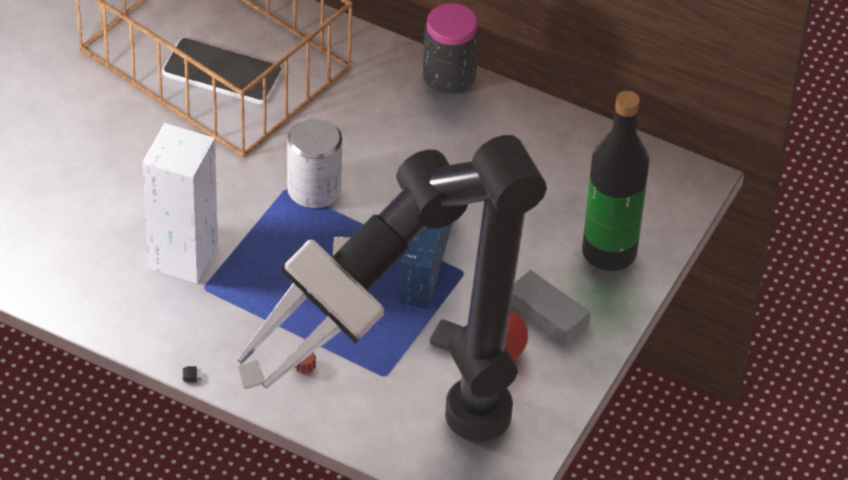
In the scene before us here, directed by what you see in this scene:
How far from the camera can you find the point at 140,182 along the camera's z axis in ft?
14.10

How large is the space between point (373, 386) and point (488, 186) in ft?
1.62

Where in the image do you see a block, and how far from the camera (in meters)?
[549,307], 4.141 meters

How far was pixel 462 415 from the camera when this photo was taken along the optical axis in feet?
13.16

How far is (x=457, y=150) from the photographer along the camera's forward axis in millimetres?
4356

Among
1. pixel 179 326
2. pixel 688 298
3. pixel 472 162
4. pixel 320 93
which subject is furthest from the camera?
pixel 688 298

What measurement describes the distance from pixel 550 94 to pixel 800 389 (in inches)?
27.31

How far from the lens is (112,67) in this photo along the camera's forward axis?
174.27 inches

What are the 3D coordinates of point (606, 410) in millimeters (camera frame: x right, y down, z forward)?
(289, 270, 4925)

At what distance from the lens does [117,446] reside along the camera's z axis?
4.85 m

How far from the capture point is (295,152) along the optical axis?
4200 mm

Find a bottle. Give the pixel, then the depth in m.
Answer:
(616, 191), 4.099 m

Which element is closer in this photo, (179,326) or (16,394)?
(179,326)

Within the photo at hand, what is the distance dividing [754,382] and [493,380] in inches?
44.08

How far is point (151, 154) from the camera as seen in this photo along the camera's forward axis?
404.3cm

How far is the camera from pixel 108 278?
4.18 metres

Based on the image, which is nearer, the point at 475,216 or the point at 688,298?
the point at 475,216

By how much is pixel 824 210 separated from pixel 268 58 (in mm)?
1187

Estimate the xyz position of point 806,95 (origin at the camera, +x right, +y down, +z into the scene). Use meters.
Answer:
(0.661, -0.250, 5.382)
